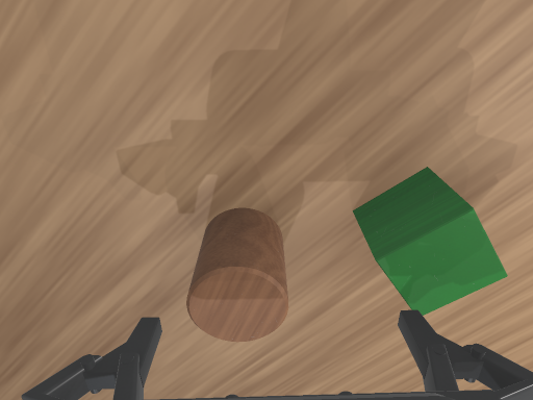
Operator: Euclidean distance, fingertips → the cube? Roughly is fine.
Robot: Close to 7cm.
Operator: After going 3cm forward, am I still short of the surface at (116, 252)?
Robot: Yes.
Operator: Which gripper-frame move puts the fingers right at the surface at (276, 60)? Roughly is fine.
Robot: Should be 0cm left, 11cm up and 5cm forward.
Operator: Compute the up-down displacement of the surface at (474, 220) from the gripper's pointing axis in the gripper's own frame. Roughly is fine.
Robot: The surface at (474, 220) is 5cm up.
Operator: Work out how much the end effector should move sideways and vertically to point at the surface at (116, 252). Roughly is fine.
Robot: Move 9cm left and 0cm up.
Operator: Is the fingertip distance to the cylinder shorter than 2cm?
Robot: No.
